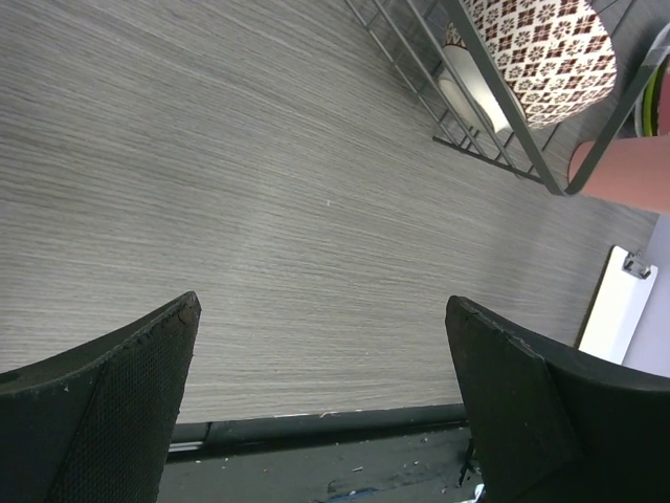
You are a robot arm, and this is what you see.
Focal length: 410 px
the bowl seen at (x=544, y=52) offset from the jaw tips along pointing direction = 5.6 in
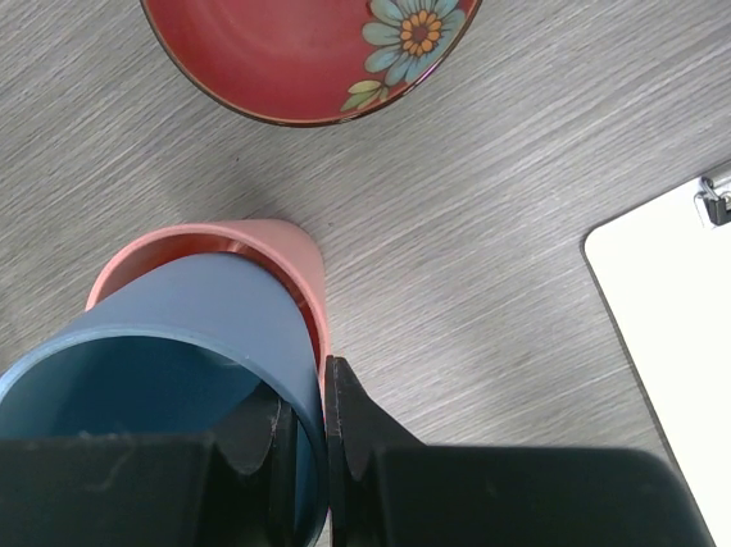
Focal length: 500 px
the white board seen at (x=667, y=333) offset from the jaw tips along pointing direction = 3.4 in
